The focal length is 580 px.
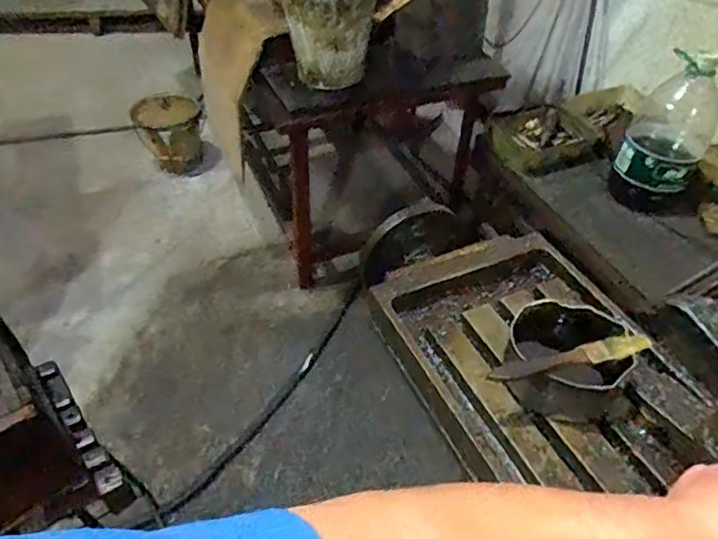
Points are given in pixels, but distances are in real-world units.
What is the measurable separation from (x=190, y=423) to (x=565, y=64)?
5.848ft

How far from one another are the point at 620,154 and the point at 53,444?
1.348 metres

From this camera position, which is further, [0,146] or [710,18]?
[0,146]

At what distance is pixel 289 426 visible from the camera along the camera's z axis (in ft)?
5.264

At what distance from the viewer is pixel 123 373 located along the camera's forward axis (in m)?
1.647

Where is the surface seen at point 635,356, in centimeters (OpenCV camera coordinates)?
(24.8, 7.8, 52.7)

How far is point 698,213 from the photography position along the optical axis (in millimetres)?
1433

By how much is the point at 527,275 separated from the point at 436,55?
40.43 inches

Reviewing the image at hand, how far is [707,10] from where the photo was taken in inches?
65.43

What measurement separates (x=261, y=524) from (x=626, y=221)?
146.7cm

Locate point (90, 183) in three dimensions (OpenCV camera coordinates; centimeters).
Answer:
(-113.1, -36.2, 238.3)

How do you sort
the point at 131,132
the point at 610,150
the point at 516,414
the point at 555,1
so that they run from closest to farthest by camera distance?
the point at 516,414
the point at 610,150
the point at 555,1
the point at 131,132

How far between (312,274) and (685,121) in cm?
109.9

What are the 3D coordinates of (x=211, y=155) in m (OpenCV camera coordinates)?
(-0.591, -0.453, 2.280)

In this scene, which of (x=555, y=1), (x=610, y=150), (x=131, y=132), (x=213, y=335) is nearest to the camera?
(x=610, y=150)

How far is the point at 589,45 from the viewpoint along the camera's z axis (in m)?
1.964

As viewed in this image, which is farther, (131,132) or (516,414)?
(131,132)

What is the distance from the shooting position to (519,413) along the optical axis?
0.549m

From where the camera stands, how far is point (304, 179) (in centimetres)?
202.2

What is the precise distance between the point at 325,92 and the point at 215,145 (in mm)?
904

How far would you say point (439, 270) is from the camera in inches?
26.61

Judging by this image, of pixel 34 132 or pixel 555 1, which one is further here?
pixel 34 132

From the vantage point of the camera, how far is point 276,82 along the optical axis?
1502mm
